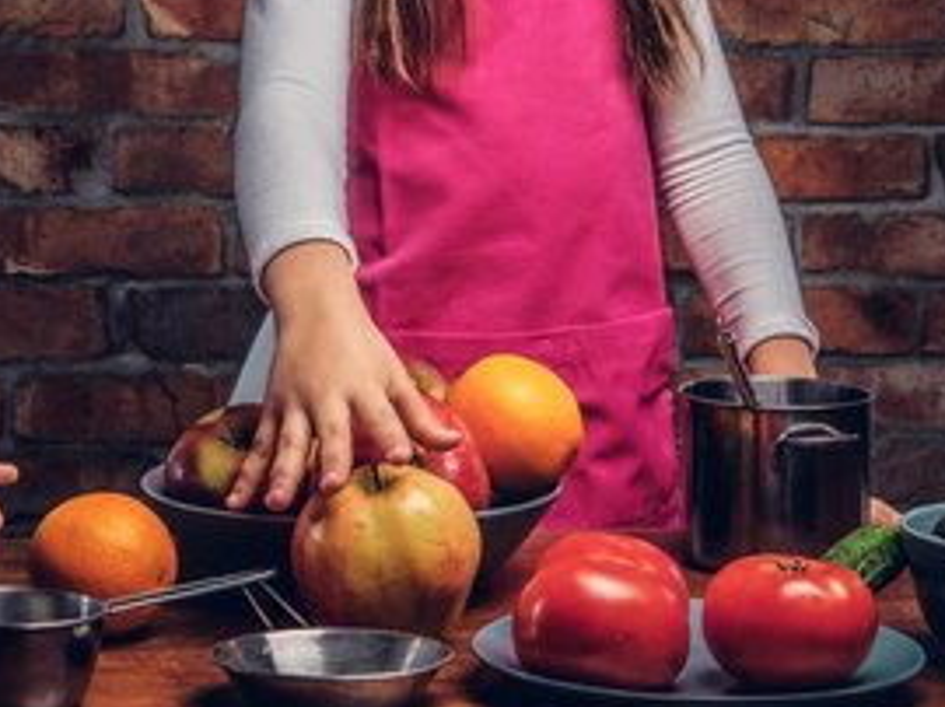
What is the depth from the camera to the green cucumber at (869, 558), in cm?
136.7
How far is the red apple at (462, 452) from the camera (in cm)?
143.3
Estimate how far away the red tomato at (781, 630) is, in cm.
120.6
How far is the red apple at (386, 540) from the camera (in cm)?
130.4
